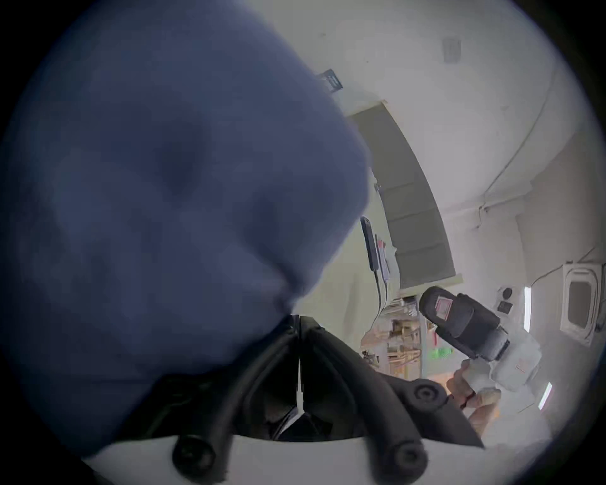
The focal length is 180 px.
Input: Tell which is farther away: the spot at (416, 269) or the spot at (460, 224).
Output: It's the spot at (460, 224).
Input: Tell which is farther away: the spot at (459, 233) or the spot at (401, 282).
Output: It's the spot at (459, 233).
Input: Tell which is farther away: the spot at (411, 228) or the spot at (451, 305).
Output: It's the spot at (411, 228).
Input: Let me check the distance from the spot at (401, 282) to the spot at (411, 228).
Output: They're about 26.0 centimetres apart.
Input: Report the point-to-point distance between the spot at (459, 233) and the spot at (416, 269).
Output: The distance is about 383.8 centimetres.
